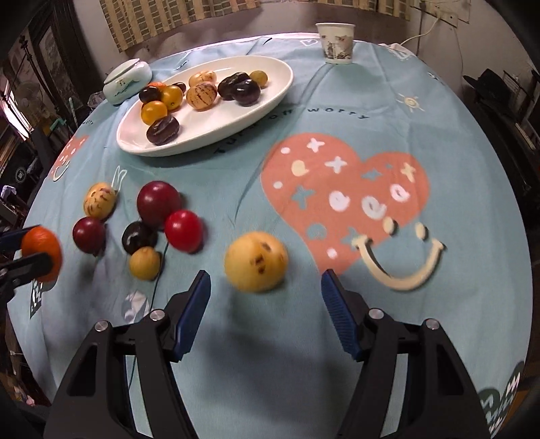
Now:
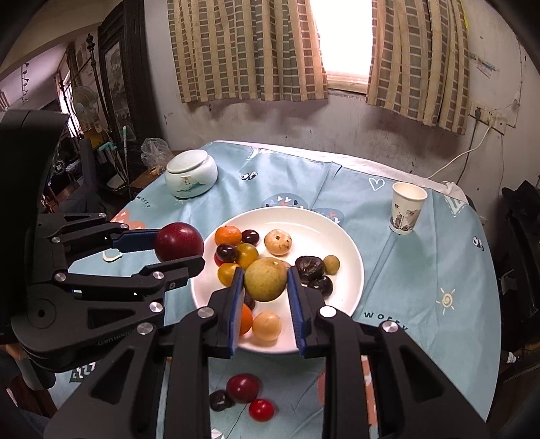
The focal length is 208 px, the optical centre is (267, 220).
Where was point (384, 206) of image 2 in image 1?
[317, 51]
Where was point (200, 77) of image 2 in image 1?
[133, 22]
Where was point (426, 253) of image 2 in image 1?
[371, 74]
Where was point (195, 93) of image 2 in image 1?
[130, 39]
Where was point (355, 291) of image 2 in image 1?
[284, 85]
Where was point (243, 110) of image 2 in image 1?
[179, 39]
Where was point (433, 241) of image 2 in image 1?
[379, 69]
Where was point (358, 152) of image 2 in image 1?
hidden
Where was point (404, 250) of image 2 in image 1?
[345, 72]
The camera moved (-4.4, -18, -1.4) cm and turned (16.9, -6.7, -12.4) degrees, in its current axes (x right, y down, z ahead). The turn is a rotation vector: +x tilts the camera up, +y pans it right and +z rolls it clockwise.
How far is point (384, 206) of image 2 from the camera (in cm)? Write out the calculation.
Same point in image 1: (317, 51)
Lens distortion: too large to triangulate
Estimated depth ≈ 39.4 cm
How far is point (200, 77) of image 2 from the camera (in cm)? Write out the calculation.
Same point in image 1: (133, 22)
Lens distortion: too large to triangulate
Estimated depth ≈ 88.9 cm
